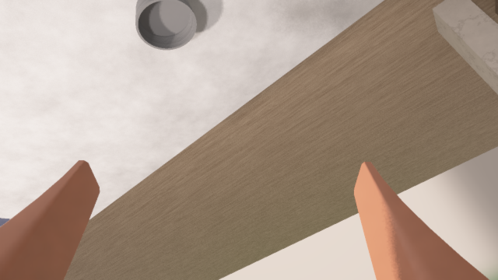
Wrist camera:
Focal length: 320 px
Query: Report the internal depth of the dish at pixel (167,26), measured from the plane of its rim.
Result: 2 centimeters
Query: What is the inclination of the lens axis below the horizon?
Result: 32 deg
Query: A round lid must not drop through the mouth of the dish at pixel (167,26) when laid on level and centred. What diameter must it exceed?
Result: 6 centimeters
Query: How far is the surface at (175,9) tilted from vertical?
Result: 90 deg
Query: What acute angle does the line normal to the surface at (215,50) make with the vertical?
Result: 0 deg
